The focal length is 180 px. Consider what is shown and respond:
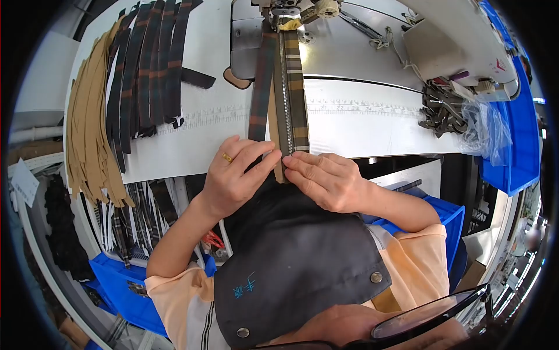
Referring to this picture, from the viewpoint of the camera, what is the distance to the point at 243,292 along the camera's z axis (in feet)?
0.616

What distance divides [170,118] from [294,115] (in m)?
0.176

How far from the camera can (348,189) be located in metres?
0.195

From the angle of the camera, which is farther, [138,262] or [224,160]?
[138,262]

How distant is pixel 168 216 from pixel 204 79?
315mm

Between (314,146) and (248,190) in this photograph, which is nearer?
(248,190)

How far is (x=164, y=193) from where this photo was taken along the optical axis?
35.6cm

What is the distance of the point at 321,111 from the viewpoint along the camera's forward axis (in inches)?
9.42

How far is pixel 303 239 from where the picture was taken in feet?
0.756

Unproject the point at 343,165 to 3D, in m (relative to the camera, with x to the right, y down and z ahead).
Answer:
(0.075, -0.016, 0.208)

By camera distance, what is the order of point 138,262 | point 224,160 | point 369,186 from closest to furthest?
point 224,160
point 369,186
point 138,262

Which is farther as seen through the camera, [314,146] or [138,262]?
[138,262]

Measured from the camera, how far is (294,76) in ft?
0.719

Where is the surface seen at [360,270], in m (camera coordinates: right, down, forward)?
(0.099, 0.114, 0.187)

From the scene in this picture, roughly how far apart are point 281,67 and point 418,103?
0.880 feet

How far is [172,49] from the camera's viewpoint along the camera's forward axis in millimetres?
183

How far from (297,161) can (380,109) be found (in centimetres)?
16.7

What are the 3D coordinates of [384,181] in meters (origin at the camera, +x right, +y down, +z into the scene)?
(0.357, 0.009, 0.554)

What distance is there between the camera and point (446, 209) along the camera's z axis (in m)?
0.430

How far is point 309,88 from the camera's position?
0.229 metres

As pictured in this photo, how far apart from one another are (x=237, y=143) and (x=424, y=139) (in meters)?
0.341

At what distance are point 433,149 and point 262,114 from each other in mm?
344

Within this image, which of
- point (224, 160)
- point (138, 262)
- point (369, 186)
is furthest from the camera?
point (138, 262)
